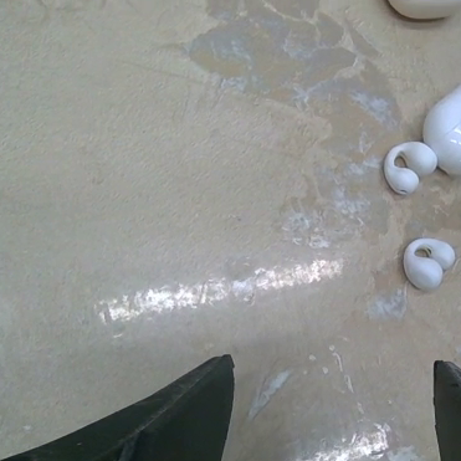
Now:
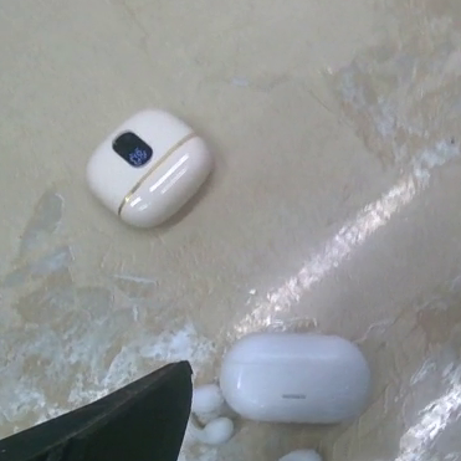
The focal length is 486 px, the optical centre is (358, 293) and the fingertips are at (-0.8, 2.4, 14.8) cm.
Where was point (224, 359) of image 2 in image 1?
[431, 117]
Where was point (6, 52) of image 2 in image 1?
out of view
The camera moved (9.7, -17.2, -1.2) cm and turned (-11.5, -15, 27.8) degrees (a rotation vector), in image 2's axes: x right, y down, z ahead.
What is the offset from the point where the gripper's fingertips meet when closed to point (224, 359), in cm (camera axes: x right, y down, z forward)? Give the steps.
Same point in image 1: (431, 117)
Lens distortion: small
With the camera's turn undone = (431, 117) rotated by (11.5, 15, -27.8) degrees = (445, -64)
Disparity in y = -64 − 359 = -423 px
Pixels from centre = -64 − 293 = -357 px
Depth = (focal length × move down − pixels from centre × move ahead) ÷ disparity = (486 × (-17.2) − (-357) × (-1.2)) ÷ (-423) = (-8359.2 − 428.4) ÷ (-423) = -8787.6 ÷ (-423) = 20.8 cm
Right of the camera = (x − centre x) × depth ÷ focal length = (224 − 358) × 20.8 ÷ 486 = -5.7 cm
Down from the camera = (y − centre y) × depth ÷ focal length = (359 − 293) × 20.8 ÷ 486 = 2.8 cm
From the fingertips = (right, down, depth) − fingertips = (-5.7, 2.8, 20.8) − (-0.8, 2.4, 14.8) = (-4.9, 0.4, 6.0) cm
Is that point where the fingertips would close? no
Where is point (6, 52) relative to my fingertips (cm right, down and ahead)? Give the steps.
Same point in image 1: out of view, so can't triangulate
Depth by eye ≈ 23.9 cm
Right of the camera ≈ -17.5 cm
Down from the camera ≈ -12.0 cm
From the fingertips = (right, down, depth) − fingertips = (-17.5, -12.0, 23.9) − (-0.8, 2.4, 14.8) = (-16.7, -14.4, 9.1) cm
Is that point where the fingertips would close? no
